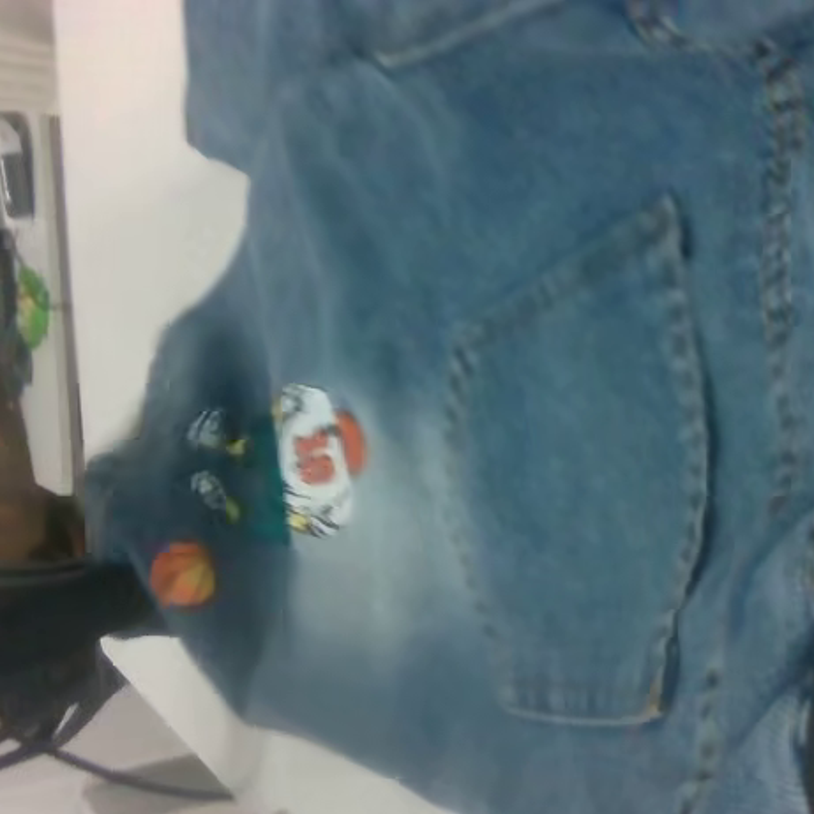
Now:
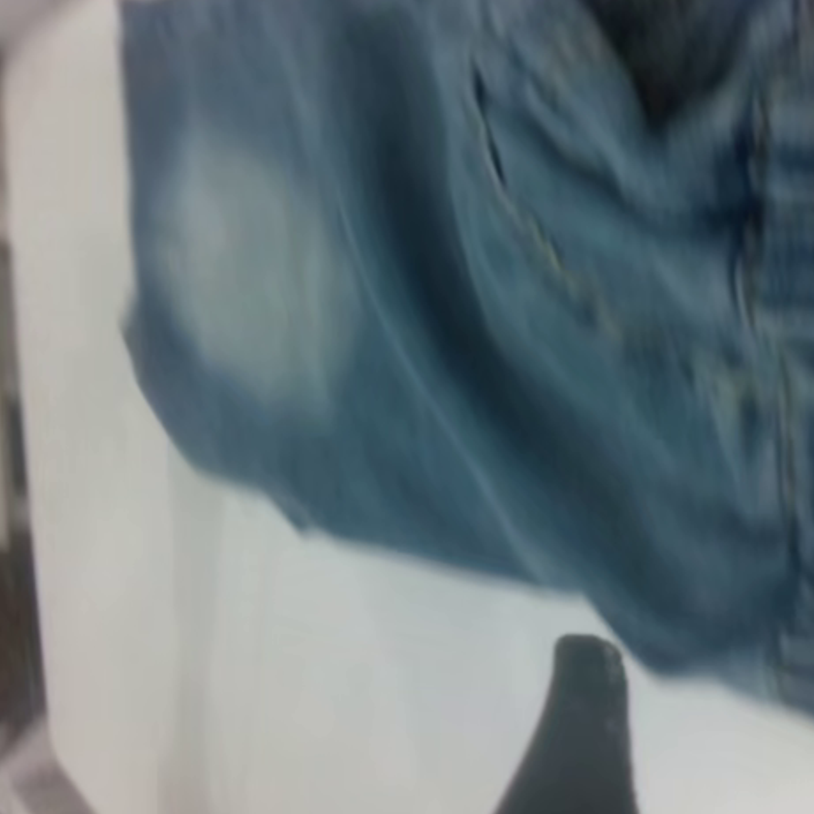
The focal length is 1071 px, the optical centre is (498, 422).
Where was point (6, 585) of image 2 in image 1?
[72, 545]
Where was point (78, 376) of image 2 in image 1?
[114, 194]
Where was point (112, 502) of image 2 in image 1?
[144, 310]
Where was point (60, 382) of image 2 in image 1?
[99, 212]
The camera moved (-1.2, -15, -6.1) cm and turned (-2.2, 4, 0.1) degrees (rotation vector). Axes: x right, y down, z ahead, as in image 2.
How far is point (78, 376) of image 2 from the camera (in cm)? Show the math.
Same point in image 1: (114, 194)
Lens distortion: small
Corrected for the turn = (114, 194) rotated by (2.2, -4, -0.1) degrees = (23, 144)
Shift in y = 144 - 376 = -232 px
Pixels from centre = 144 - 422 = -278 px
Depth = (focal length × move down - pixels from centre × move ahead) / shift = (1071 × (-15) - (-278) × (-6.1)) / (-232) = (-16065 - 1695.8) / (-232) = -17760.8 / (-232) = 76.6 cm
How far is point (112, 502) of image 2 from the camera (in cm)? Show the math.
Same point in image 1: (144, 310)
Lens distortion: small
Corrected for the turn = (144, 310) rotated by (2.2, -4, -0.1) degrees = (57, 265)
Shift in y = 265 - 502 = -237 px
Pixels from centre = 265 - 422 = -157 px
Depth = (focal length × move down - pixels from centre × move ahead) / shift = (1071 × (-15) - (-157) × (-6.1)) / (-237) = (-16065 - 957.7) / (-237) = -17022.7 / (-237) = 71.8 cm
